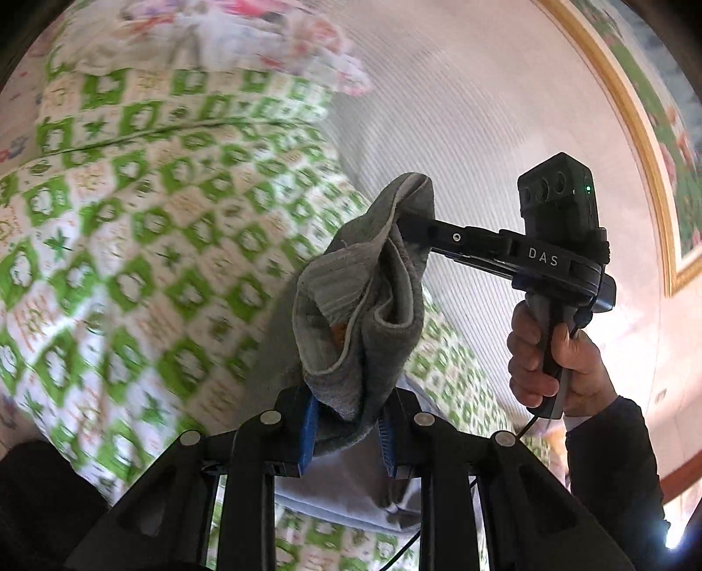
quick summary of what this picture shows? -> Two black grippers, one held by a person in a dark sleeve, are holding a bunched grey cloth over a bed with a green and white patterned cover.
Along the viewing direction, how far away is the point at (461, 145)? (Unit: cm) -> 43.5
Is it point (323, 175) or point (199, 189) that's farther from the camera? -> point (323, 175)
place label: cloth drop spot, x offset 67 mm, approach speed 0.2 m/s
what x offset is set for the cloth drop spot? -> 67 mm
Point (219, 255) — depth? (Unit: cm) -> 23.0
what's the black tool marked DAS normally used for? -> gripping and moving objects
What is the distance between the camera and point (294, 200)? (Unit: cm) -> 33.0
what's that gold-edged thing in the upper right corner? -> a framed picture
